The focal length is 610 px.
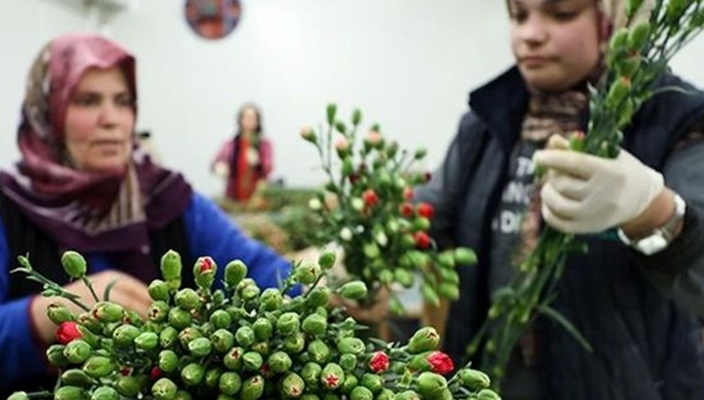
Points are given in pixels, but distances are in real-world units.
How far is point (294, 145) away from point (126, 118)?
2743 mm

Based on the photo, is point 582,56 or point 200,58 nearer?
point 582,56

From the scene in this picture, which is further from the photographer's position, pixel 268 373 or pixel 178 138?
pixel 178 138

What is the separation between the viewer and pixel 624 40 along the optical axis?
0.72 meters

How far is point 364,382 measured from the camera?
449 millimetres

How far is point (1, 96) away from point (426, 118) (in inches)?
107

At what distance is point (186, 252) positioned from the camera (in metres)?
1.29

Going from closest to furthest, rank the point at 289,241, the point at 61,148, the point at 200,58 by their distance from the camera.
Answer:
1. the point at 61,148
2. the point at 289,241
3. the point at 200,58

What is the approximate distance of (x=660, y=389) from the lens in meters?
1.12

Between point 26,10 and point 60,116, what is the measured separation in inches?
136

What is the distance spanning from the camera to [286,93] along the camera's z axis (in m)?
4.12

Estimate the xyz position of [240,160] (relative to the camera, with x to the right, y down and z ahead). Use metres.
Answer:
(-0.84, -0.29, 4.56)

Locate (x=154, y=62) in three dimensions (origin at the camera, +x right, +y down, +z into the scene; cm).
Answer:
(-149, -103, 458)

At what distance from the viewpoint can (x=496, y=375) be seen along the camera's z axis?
1.02 m

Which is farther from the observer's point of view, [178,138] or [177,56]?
[178,138]

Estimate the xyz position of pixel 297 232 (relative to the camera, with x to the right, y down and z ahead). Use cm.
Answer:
(-25, 15, 279)

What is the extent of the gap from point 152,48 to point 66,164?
3513mm

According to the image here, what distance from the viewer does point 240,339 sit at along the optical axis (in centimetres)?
43

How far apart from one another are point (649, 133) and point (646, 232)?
0.68 feet

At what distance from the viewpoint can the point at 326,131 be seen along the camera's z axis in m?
0.93

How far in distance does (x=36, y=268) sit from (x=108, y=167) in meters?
0.26

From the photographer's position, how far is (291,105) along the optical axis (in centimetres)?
401

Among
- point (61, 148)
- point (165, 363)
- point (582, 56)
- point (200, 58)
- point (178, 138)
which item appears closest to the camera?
point (165, 363)
